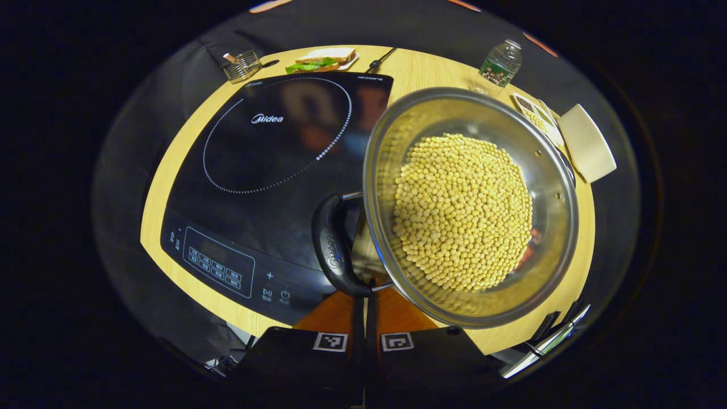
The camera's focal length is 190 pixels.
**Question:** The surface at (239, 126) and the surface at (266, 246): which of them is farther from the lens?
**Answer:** surface at (239, 126)

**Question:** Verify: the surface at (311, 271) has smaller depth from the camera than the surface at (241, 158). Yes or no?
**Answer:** yes

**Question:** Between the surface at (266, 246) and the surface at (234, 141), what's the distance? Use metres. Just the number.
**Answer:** 0.141

